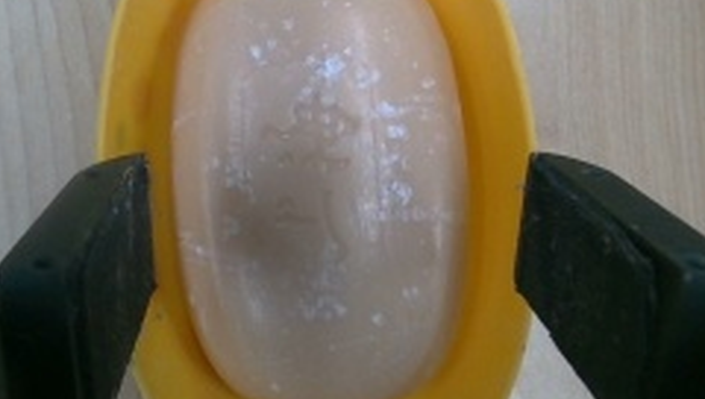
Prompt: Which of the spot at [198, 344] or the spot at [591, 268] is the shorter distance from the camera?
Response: spot at [591, 268]

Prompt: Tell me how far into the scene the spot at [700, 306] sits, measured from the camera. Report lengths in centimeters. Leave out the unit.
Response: 7.0

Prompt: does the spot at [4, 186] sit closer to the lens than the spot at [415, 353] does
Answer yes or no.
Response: no

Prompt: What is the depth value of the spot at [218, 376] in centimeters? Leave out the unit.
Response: 10.6

